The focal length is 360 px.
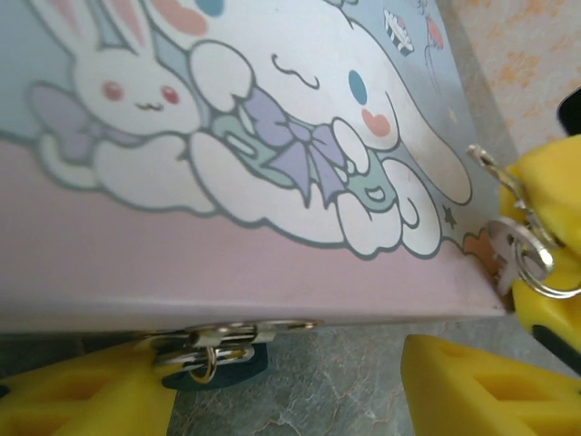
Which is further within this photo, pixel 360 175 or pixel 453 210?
pixel 453 210

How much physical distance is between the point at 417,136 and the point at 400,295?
0.140 feet

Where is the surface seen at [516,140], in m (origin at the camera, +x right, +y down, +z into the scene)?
(0.350, -0.120, 0.539)

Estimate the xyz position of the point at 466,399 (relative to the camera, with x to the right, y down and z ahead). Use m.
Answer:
(0.032, 0.032, 0.063)

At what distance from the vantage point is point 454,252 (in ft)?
0.26

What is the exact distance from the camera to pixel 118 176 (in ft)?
0.12

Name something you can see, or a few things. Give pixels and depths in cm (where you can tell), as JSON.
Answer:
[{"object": "small silver key", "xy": [501, 247], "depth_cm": 7.5}, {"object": "padlock", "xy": [214, 356], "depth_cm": 6.8}, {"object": "metal clasp", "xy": [227, 331]}]

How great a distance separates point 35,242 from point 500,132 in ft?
1.77

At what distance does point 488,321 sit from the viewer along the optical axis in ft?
0.83

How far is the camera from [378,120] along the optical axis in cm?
7.5

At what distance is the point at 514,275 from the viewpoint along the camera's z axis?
0.253ft

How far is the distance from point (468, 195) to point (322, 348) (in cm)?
8.4

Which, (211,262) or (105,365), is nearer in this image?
(211,262)

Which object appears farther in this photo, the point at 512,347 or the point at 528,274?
the point at 512,347

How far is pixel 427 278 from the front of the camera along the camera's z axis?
0.07m

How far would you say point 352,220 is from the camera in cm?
5.9

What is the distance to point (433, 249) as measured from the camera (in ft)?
0.24

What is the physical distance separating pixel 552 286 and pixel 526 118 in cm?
57.2
